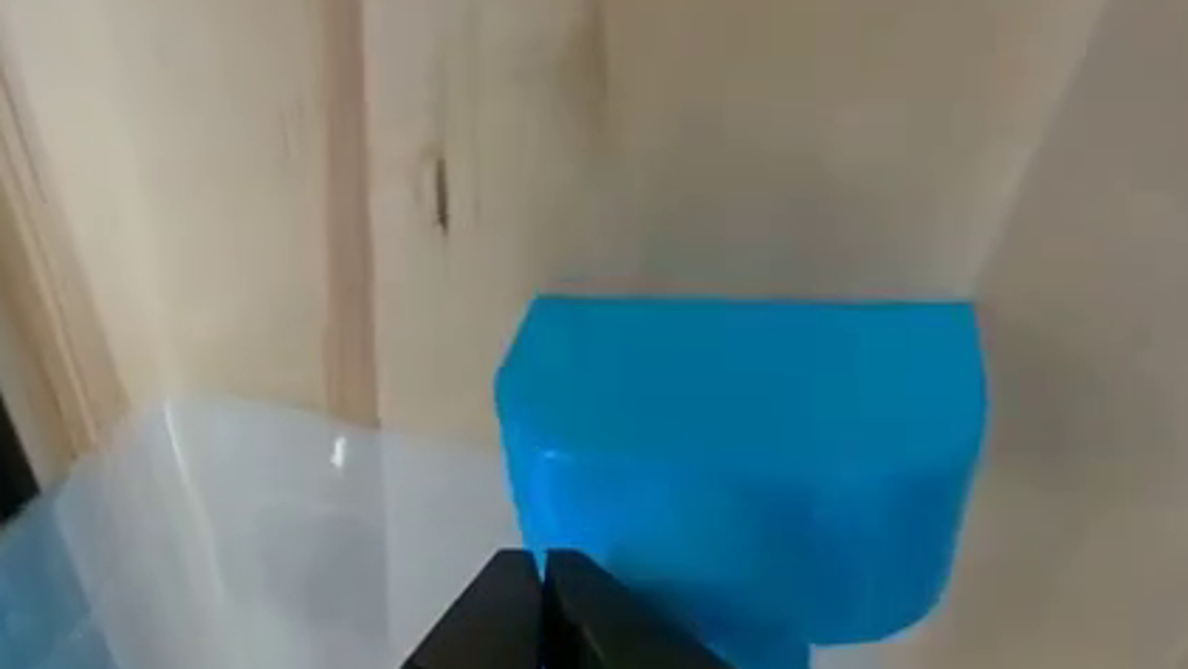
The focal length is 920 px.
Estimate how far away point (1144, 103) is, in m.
0.10
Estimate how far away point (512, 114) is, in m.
0.13
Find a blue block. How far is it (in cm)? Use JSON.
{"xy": [746, 433], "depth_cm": 10.9}
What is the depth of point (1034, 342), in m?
0.12
